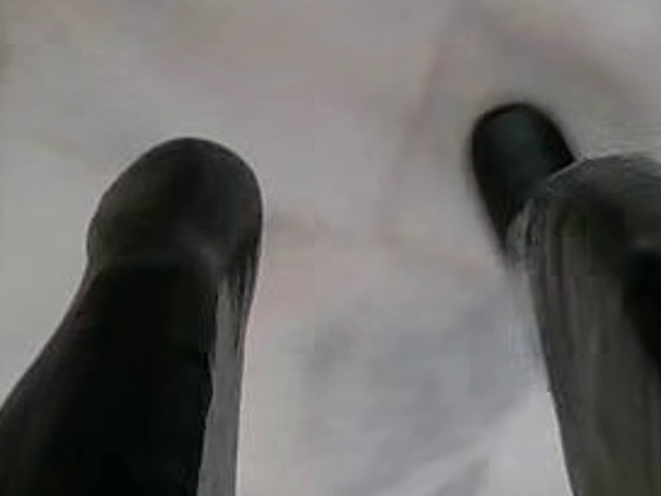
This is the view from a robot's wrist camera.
**From this vantage point, how far off is the surface at <410, 381>?**
0.66 m

**Distance, the surface at <437, 66> to the surface at <410, 381>?**
0.21 m

**From this vantage point, how far off is the surface at <437, 66>?**
0.61 m

**Any idea how far the surface at <303, 337> is from the surface at <596, 117>?**
0.24 m

**Find the depth of the surface at <279, 54>.**
0.62 m

**Give me the range from the camera to the surface at <340, 35>.**
0.61 m

**Where along the depth axis is the surface at <286, 446>, counting from the camera?**
0.68 m

**What depth does the camera see the surface at <596, 117> at?**
0.62 m

